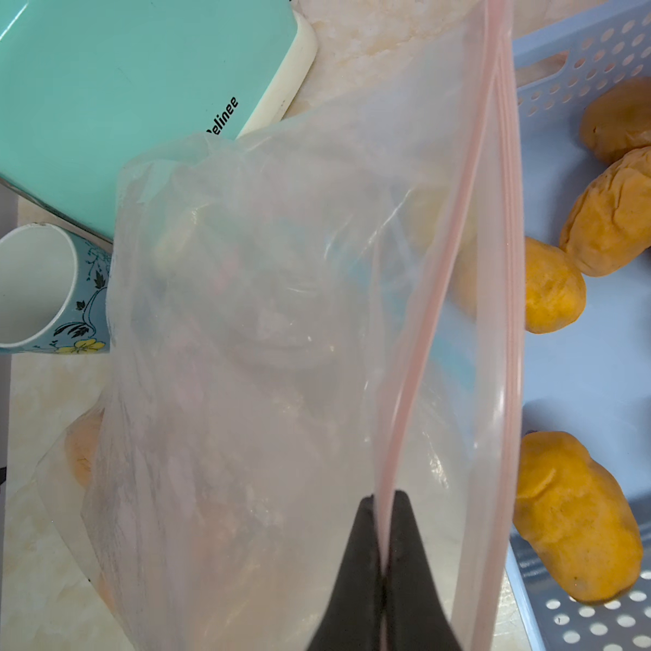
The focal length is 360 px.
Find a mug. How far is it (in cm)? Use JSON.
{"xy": [23, 282], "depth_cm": 25.5}
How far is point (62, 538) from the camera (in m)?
0.30
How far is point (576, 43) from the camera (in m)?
0.25
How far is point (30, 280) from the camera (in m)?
0.26
